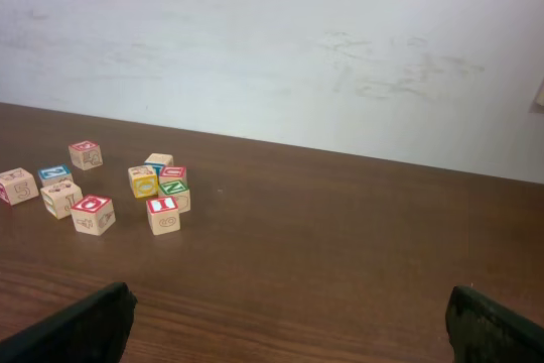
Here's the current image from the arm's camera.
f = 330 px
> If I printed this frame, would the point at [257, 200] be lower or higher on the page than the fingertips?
The point at [257, 200] is higher in the frame.
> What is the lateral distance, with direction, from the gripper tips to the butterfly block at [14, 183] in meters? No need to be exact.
I need to move sideways to line up with the butterfly block at [14, 183], and the move is 0.32 m left.
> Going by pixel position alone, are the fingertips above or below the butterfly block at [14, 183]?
In the image, the fingertips are below the butterfly block at [14, 183].
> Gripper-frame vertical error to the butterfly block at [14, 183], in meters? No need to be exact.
The TCP, moving up or down in the gripper frame to center on the butterfly block at [14, 183], needs to go 0.09 m down.
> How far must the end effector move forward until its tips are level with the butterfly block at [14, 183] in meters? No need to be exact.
The forward distance from the fingertips along the approach axis to the butterfly block at [14, 183] is 0.27 m.
